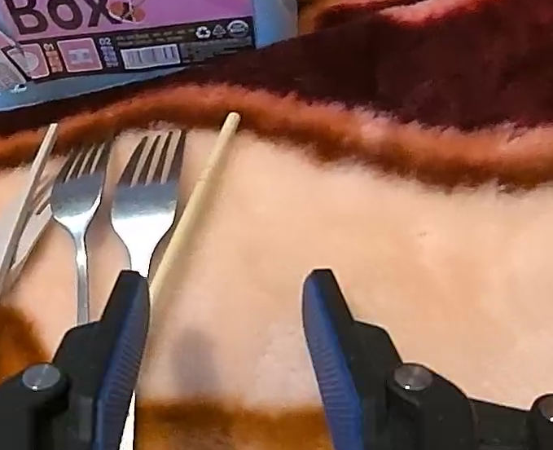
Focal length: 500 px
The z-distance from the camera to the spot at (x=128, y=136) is 0.196 m.
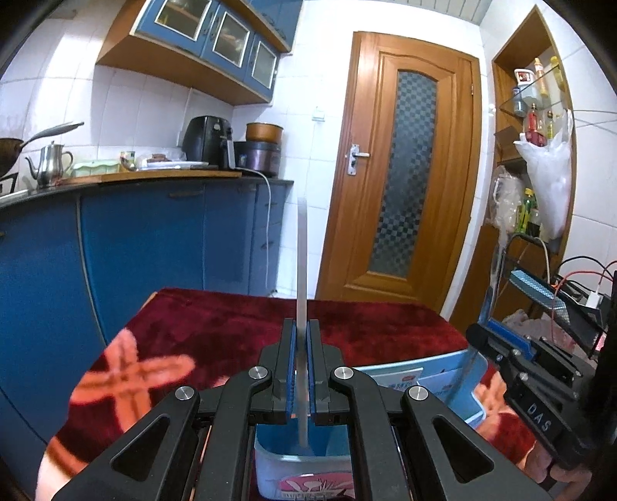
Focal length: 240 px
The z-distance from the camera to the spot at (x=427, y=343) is 0.338 m.
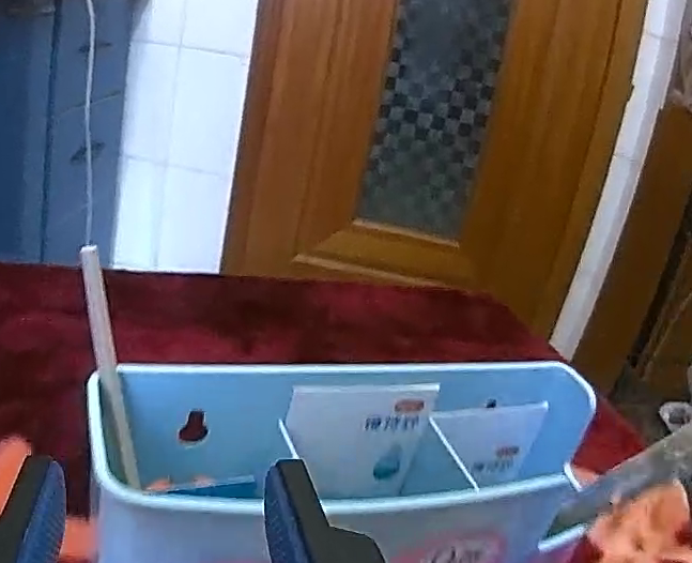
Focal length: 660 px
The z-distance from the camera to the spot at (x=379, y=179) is 1.480 m.
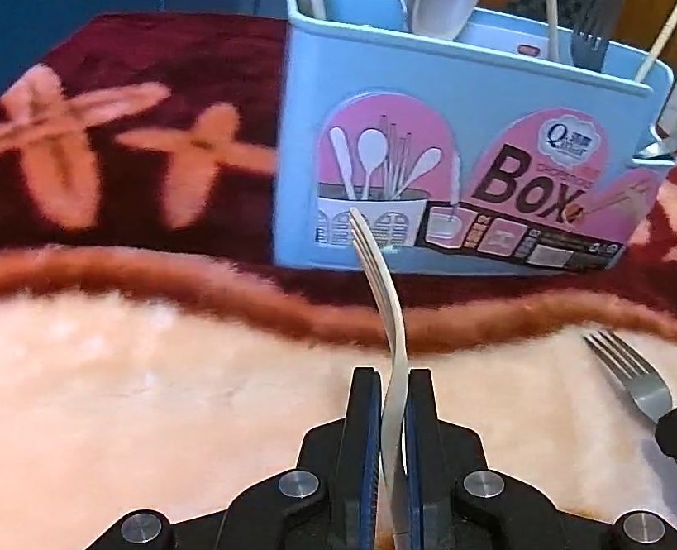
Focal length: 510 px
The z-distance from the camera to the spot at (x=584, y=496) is 0.152 m.
